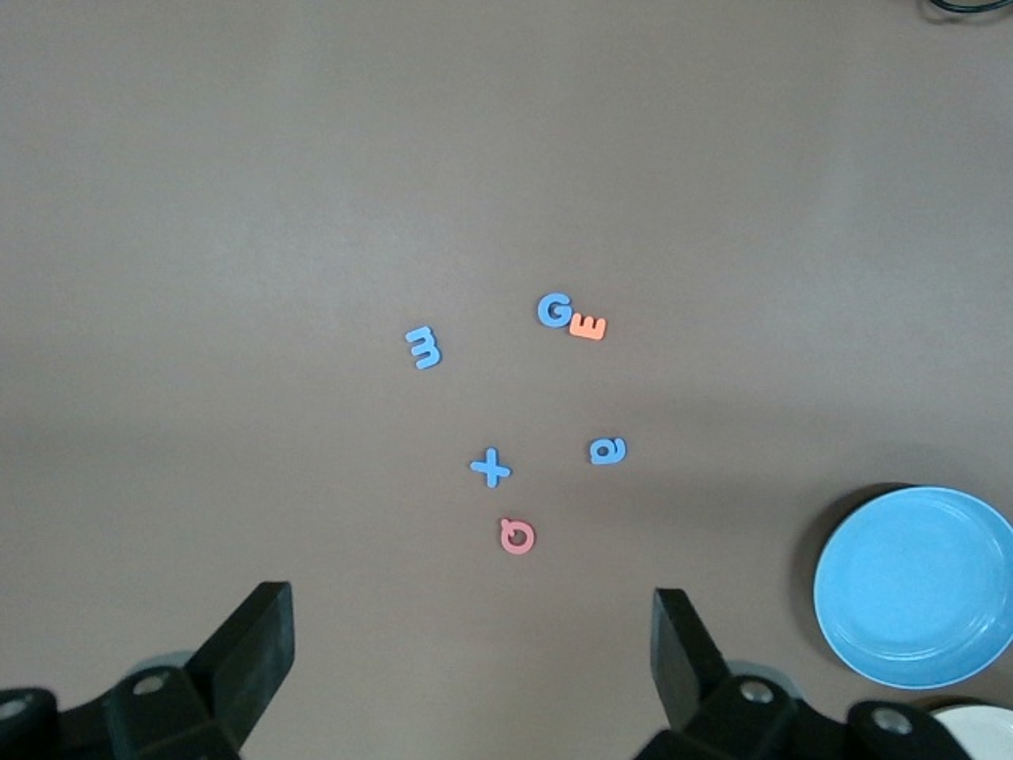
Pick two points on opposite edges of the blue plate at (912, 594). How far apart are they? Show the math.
Physical span ≈ 19.3 cm
Opposite edges: (913, 488), (913, 687)
Apparent span = 687 − 488 = 199 px
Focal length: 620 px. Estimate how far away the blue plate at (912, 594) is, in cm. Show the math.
Distance = focal length × physical span / apparent span = 620 × 19.3 / 199 = 60.1 cm
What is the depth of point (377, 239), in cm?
58.1
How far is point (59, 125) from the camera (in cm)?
58.0
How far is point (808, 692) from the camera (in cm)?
60.9
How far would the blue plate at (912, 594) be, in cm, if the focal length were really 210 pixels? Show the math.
Distance = focal length × physical span / apparent span = 210 × 19.3 / 199 = 20.4 cm
